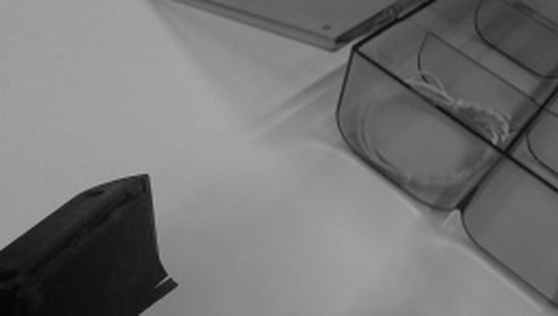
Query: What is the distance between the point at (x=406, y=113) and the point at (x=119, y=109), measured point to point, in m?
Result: 0.11
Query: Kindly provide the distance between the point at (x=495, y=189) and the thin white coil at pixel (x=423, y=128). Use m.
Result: 0.03
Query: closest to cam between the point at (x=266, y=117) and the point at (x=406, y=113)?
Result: point at (x=406, y=113)
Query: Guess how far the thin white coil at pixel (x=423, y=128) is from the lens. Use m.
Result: 0.15
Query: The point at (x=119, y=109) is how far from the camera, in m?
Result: 0.19
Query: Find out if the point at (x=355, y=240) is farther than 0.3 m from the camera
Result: No
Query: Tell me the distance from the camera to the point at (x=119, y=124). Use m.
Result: 0.18
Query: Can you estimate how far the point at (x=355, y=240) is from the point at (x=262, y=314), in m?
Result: 0.04
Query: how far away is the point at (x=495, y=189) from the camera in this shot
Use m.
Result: 0.14
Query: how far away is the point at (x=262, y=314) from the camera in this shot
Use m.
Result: 0.14
